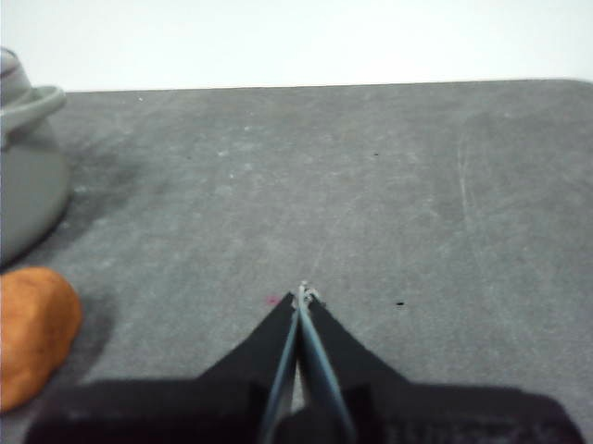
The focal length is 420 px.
**How far ahead of the fingertips, along the approach axis, is the pot near x=28, y=176?**
20.4 cm

**Report the depth value at the potato near x=33, y=333.**
22.6 cm

**Please state the horizontal and vertical adjustment that aligns the gripper's axis with the potato near x=33, y=333.**
14.5 cm to the left, 6.6 cm down

**Which way should the end effector shift to line up with the pot near x=28, y=176, left or right?**
left

